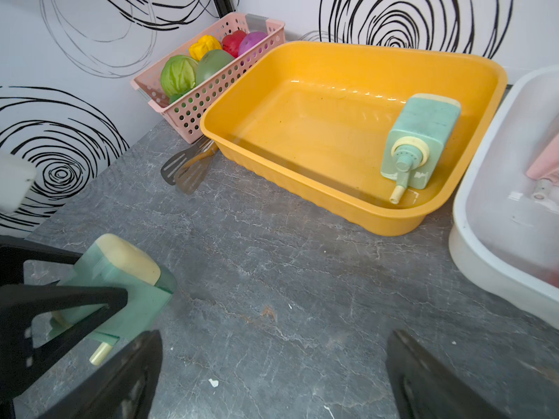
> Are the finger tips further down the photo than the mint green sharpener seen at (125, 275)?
yes
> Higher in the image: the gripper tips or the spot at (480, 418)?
the gripper tips
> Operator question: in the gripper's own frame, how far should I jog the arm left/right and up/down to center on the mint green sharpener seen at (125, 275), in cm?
left by 12.7 centimetres; down by 5.0 centimetres
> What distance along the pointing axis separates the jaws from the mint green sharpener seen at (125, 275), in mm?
92 millimetres
